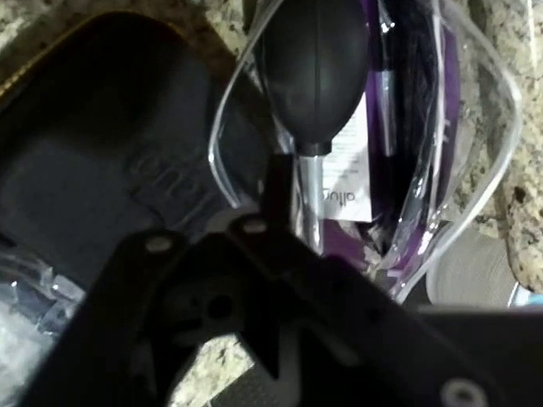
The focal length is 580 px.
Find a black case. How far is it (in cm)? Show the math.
Pixel: (79, 146)
Endpoints: (3, 234), (210, 75)
Apparent size = sqrt((210 - 3)^2 + (234 - 75)^2) = 261 px
True size ≈ 9.4 cm
Depth = focal length * true size / apparent size = 580 * 9.4 / 261 = 20.9 cm
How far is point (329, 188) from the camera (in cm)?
29.7
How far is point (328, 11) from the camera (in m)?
0.25
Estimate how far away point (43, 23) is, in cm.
24.5
